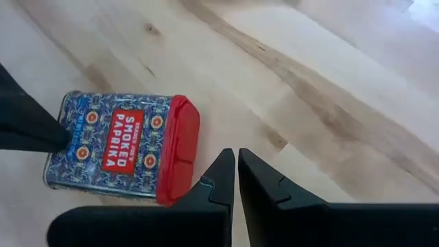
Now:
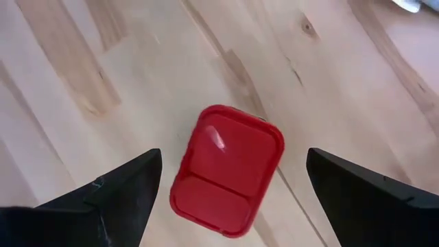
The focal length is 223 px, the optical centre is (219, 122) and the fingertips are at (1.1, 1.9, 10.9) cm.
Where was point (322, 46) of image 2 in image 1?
[167, 40]
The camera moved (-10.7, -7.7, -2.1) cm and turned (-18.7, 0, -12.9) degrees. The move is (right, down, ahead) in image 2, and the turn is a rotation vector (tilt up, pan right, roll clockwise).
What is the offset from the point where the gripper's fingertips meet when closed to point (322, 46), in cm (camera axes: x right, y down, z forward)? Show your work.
Match in image 1: (167, 40)
Lens distortion: small
Without the rotation = (167, 40) rotated by (18.7, 0, 12.9) degrees = (189, -70)
Disparity in x = 189 - 322 = -133 px
Pixels from centre = 189 - 219 = -30 px
Depth = (focal length * move right - pixels from centre * move ahead) / disparity = (223 * (-10.7) - (-30) * (-2.1)) / (-133) = (-2386.1 - 63) / (-133) = -2449.1 / (-133) = 18.4 cm
Right of the camera = (x - centre x) * depth / focal length = (322 - 219) * 18.4 / 223 = 8.5 cm
Down from the camera = (y - centre y) * depth / focal length = (46 - 122) * 18.4 / 223 = -6.3 cm
From the fingertips = (right, down, depth) - fingertips = (8.5, -6.3, 18.4) - (1.1, 1.9, 10.9) = (7.4, -8.2, 7.5) cm
Would the fingertips close on that exact spot? no
